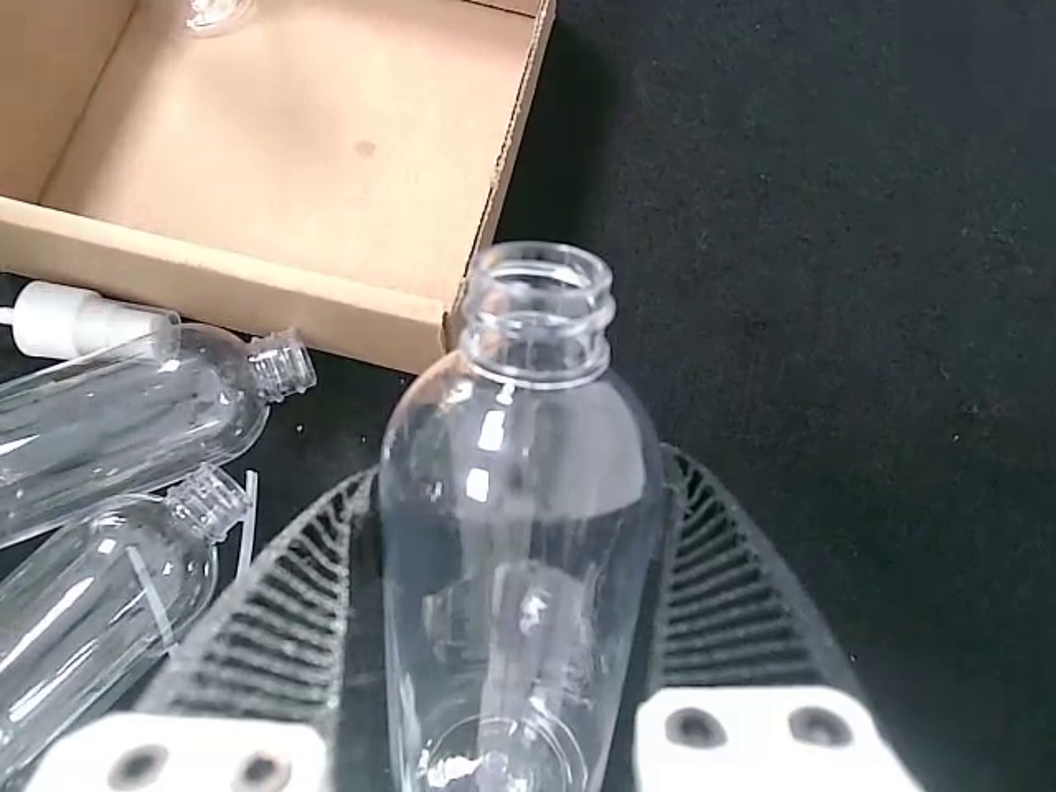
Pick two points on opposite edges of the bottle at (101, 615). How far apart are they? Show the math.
Physical size: about 4.3 cm
Edges: (39, 549), (150, 667)
Size in pixels = sqrt((150 - 39)^2 + (667 - 549)^2) = 162 px
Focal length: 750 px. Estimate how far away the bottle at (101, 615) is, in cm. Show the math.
Distance from the camera = focal length * physical size / size in pixels = 750 * 4.3 / 162 = 19.9 cm
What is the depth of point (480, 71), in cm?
27.6
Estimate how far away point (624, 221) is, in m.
0.26
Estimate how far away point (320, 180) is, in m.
0.26
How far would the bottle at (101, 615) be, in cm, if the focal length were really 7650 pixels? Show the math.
Distance from the camera = focal length * physical size / size in pixels = 7650 * 4.3 / 162 = 203.1 cm
